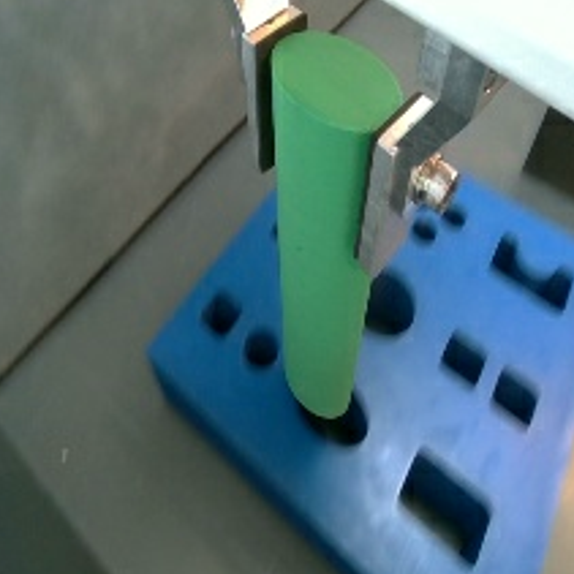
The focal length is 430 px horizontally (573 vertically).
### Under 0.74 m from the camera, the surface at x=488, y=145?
yes

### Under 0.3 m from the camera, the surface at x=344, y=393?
yes

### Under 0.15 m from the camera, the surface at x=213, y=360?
no

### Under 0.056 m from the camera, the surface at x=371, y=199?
no

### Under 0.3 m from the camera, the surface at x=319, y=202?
yes

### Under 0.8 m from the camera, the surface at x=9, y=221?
yes

